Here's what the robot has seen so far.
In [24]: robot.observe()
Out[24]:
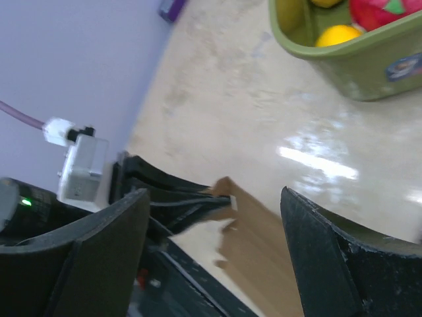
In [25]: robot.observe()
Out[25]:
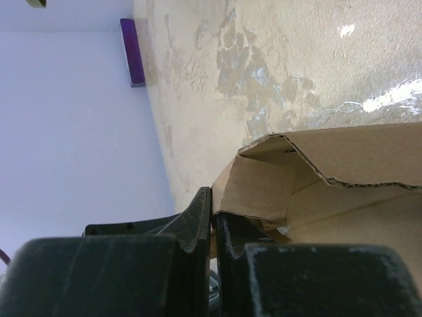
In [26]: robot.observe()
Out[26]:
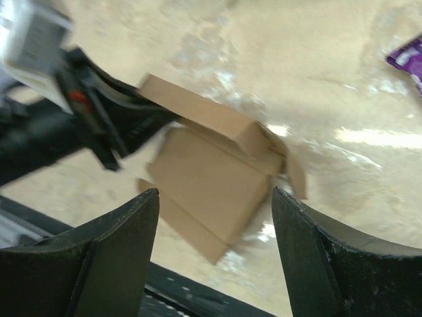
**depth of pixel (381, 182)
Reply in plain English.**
Looks like 21.5 cm.

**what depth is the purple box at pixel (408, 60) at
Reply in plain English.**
Close to 19.5 cm.

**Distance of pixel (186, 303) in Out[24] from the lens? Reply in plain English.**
It's about 47.4 cm away.

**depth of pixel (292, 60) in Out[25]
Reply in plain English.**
18.4 cm.

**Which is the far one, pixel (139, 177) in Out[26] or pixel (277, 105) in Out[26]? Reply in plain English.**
Probably pixel (139, 177) in Out[26].

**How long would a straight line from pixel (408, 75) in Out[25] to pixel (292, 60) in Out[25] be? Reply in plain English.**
Around 8.2 cm, point to point.

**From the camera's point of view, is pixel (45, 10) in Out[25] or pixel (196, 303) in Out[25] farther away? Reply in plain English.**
Farther: pixel (45, 10) in Out[25]

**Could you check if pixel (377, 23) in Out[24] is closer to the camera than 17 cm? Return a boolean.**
False

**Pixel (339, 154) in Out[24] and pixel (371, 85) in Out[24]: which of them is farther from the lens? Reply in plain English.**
I'd go with pixel (339, 154) in Out[24].

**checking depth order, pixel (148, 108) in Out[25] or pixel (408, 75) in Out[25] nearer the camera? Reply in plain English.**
Closer: pixel (408, 75) in Out[25]

